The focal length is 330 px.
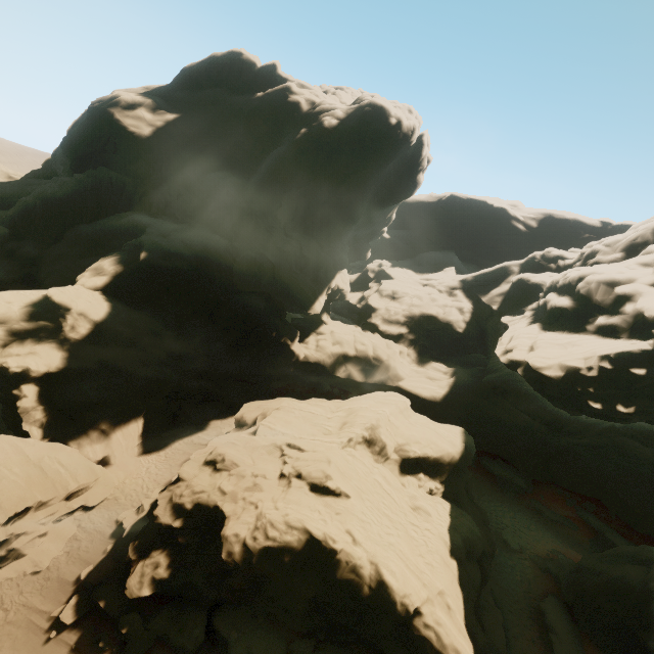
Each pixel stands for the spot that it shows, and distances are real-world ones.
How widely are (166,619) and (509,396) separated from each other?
2995 cm

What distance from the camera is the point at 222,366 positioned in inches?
1209

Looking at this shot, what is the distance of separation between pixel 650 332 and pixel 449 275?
111ft

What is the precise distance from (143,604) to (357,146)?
40159 mm

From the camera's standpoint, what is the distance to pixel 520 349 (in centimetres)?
2506

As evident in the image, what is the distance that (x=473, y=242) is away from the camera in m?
67.4

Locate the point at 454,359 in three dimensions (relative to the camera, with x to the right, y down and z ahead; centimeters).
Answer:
(1606, 406, 4128)

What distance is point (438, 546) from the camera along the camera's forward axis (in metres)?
16.7

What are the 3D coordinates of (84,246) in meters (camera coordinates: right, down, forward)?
(-24.40, -8.06, 32.88)

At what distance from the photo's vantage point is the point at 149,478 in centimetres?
2284

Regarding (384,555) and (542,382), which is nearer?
(384,555)

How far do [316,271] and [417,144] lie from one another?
2182 centimetres

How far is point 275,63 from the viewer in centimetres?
4444

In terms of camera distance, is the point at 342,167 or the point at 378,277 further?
the point at 378,277

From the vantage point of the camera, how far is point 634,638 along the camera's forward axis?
1730cm

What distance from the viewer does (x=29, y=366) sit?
20.5 m

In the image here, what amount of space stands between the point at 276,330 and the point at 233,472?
16.1 metres

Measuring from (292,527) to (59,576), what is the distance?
12.8 m

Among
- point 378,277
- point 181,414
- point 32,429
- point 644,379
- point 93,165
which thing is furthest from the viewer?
point 378,277

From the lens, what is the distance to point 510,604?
20078mm

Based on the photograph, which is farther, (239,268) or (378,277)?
(378,277)

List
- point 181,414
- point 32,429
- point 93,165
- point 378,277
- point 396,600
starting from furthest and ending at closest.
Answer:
point 378,277 > point 93,165 > point 181,414 > point 32,429 > point 396,600

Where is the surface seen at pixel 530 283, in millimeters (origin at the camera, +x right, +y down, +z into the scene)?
(24392, -5196, 39125)
